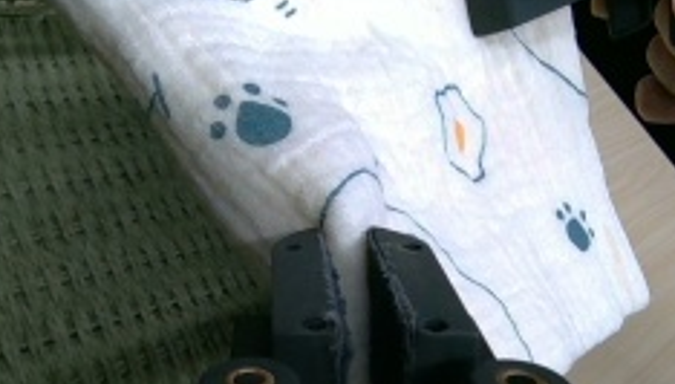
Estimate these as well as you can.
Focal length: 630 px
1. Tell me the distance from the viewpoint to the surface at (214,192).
Maybe 5.1 inches.
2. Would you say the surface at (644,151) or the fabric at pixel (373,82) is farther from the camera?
The surface at (644,151), it's more distant.
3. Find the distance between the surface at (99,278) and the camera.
Looks like 11.2 inches.
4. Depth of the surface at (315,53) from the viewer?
About 6.6 inches.
